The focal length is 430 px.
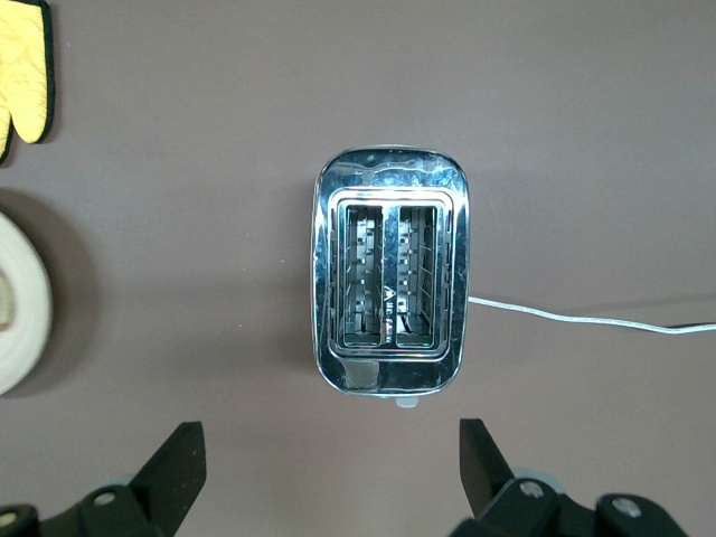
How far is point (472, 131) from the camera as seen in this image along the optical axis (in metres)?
0.580

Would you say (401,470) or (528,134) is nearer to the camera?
(528,134)

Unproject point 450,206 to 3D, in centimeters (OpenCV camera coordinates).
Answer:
(8.5, -6.1, 41.3)

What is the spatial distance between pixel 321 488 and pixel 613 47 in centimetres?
73.4

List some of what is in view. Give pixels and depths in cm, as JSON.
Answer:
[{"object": "toaster", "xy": [391, 285], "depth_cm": 42.6}]

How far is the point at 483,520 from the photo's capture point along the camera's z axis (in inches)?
3.58

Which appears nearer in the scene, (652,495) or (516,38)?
(516,38)

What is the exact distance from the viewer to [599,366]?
61.3 cm

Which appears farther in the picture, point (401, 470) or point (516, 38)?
point (401, 470)

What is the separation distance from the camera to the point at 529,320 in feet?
1.991

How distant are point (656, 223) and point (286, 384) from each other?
1.843 feet

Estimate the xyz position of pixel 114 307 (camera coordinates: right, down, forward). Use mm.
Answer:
(-348, 52, 609)

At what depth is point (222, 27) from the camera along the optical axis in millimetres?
567

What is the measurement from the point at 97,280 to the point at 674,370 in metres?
0.828

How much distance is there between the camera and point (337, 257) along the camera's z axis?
0.421 m

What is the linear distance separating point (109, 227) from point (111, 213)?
0.020 metres

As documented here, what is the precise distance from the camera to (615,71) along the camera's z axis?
1.867 ft

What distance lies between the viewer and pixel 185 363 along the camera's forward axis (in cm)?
61.7
